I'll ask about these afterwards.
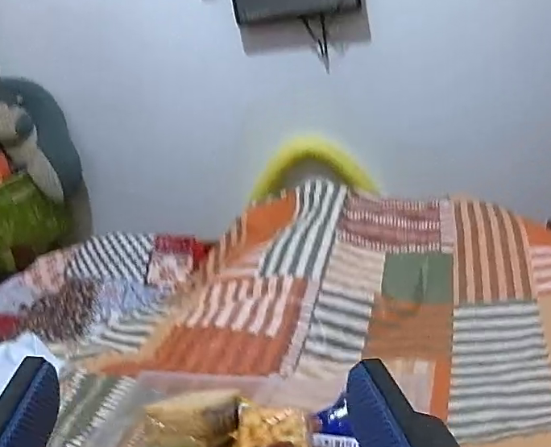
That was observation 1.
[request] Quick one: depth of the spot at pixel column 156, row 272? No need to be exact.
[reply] 114 cm.
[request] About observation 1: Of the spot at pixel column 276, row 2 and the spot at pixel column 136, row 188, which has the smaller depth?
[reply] The spot at pixel column 276, row 2.
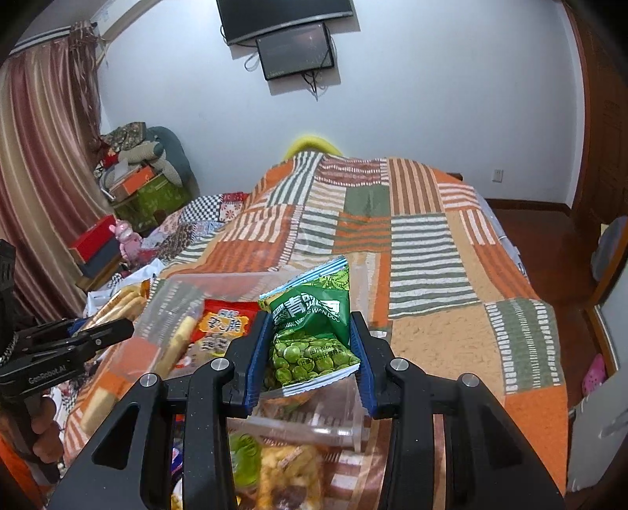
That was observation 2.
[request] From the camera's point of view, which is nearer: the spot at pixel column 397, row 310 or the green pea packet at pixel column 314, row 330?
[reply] The green pea packet at pixel column 314, row 330.
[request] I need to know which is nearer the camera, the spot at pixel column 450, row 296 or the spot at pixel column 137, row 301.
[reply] The spot at pixel column 137, row 301.
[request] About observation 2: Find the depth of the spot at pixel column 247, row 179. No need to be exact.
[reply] 158 cm.
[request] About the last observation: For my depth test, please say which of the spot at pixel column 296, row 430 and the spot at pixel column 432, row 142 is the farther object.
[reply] The spot at pixel column 432, row 142.
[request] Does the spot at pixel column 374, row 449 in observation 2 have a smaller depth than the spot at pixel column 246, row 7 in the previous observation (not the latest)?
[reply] Yes.
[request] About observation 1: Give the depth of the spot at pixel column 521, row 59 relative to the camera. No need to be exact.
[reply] 137 cm.
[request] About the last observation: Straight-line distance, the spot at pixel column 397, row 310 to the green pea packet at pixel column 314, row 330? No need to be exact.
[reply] 22 cm.
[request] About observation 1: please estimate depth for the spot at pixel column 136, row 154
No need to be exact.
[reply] 179 cm.
